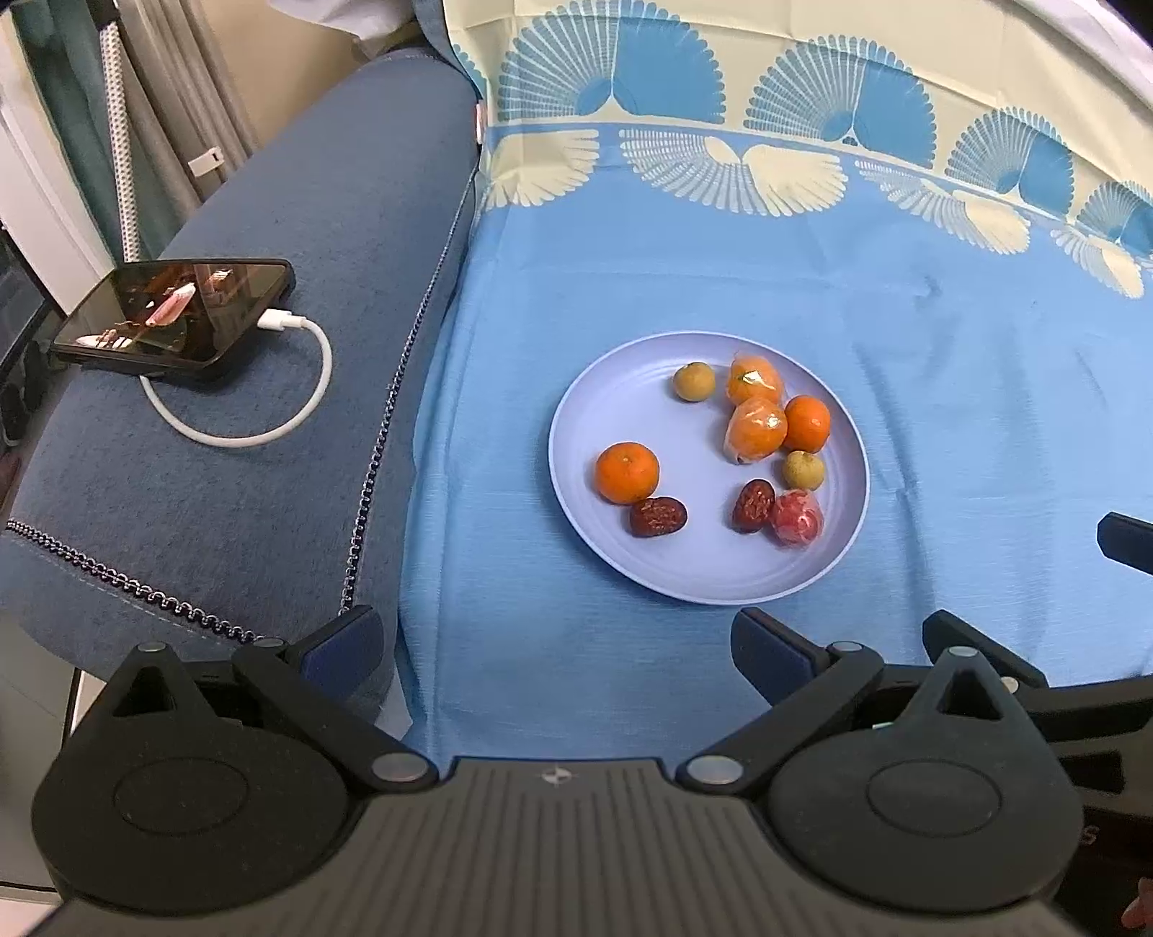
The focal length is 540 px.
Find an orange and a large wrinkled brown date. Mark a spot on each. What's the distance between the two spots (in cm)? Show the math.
Orange: at (626, 466), depth ≈ 30.1 cm
Large wrinkled brown date: at (654, 515), depth ≈ 29.2 cm
Difference across the image ≈ 3.1 cm
Depth difference = 30.1 − 29.2 = 0.9 cm
Straight-line distance = √(difference across the image² + depth difference²) = √(3.1² + 0.9²) = 3.2 cm
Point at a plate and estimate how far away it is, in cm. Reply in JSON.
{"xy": [622, 398], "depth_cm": 35.1}
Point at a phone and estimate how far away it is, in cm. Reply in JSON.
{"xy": [174, 320], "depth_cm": 20.0}
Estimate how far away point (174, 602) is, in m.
0.16
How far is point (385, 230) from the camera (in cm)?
31.7
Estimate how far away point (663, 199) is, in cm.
49.6
